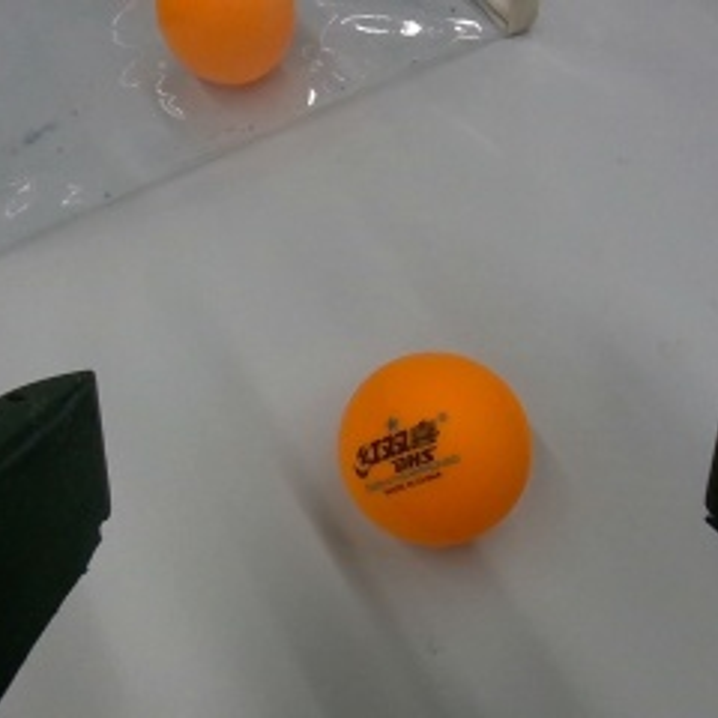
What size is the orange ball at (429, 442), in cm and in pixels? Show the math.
Physical size: about 3.7 cm
Opposite edges: (367, 380), (502, 516)
Apparent size = sqrt((502 - 367)^2 + (516 - 380)^2) = 192 px
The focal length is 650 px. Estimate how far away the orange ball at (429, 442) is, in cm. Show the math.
Depth = focal length * physical size / apparent size = 650 * 3.7 / 192 = 12.5 cm
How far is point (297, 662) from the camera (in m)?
0.135
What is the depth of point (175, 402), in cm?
16.0
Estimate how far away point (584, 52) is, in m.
0.216
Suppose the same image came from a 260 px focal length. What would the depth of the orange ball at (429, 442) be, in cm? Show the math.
Depth = focal length * physical size / apparent size = 260 * 3.7 / 192 = 5.0 cm
